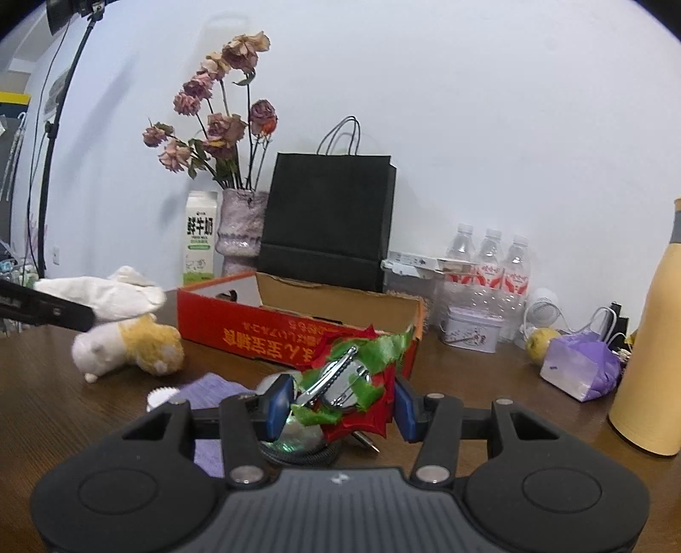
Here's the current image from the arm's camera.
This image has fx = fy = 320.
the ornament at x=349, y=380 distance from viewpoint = 0.131 m
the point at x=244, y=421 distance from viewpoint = 0.079 m
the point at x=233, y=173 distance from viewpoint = 0.618 m
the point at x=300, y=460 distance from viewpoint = 0.209 m
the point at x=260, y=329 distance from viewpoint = 0.370 m
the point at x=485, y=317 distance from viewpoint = 0.521 m
